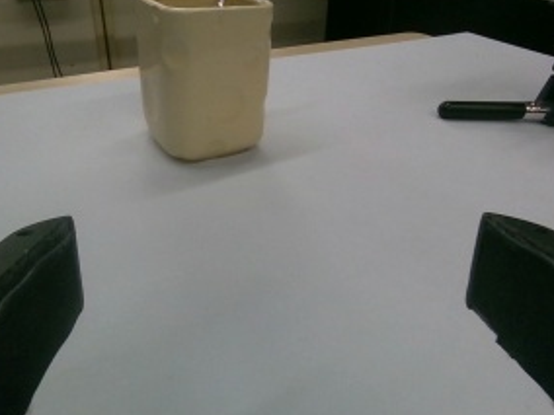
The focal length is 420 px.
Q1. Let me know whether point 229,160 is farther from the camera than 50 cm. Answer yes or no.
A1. no

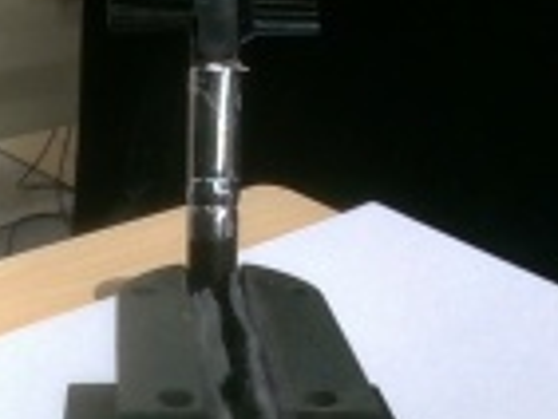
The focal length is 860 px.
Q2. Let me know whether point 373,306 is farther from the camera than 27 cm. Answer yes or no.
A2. yes

